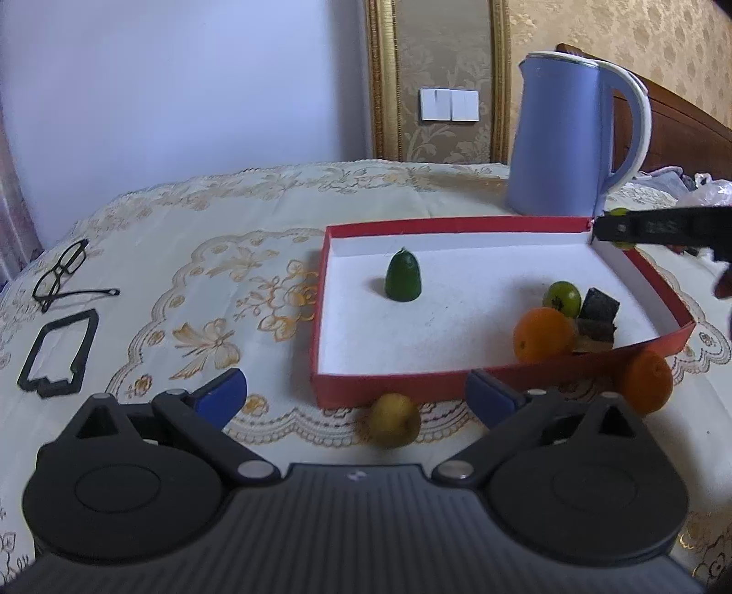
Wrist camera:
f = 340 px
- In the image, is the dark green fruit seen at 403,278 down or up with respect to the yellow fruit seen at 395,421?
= up
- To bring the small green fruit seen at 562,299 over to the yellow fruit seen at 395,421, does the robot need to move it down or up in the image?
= down
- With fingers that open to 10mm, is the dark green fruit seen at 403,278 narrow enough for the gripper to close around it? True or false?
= false
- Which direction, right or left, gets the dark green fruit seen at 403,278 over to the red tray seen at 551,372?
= right
